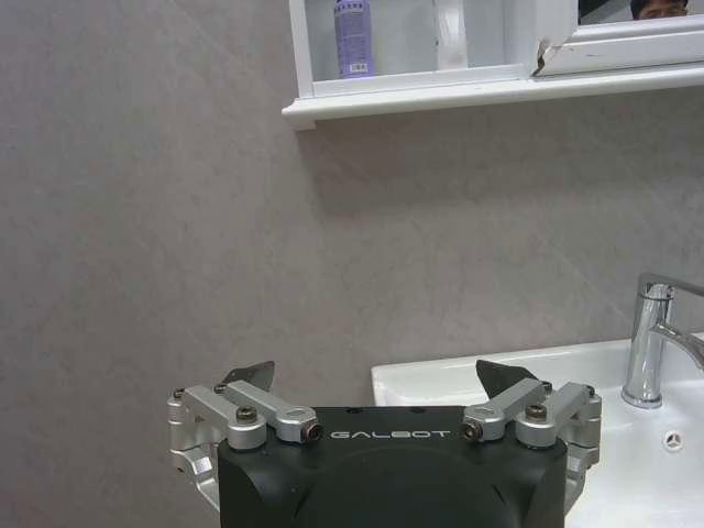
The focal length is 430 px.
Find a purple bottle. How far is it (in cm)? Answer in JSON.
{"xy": [355, 50], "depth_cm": 51.7}
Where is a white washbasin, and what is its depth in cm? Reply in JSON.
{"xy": [646, 483], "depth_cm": 58.6}
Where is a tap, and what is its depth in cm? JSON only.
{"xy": [653, 330], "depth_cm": 59.2}
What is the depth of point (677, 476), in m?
0.586
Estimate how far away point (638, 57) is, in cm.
49.6
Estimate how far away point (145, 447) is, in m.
0.710
